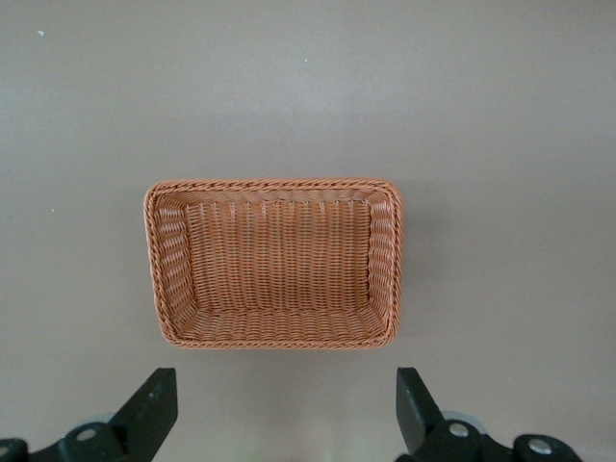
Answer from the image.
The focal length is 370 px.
To get my fingers lined up with the brown basket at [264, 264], which way and how far do I move sideways? Measure in centimeters.
Answer:
6.1 cm left
Depth estimate for the brown basket, please. Measure in centimeters.
Answer:
Around 56.3 cm
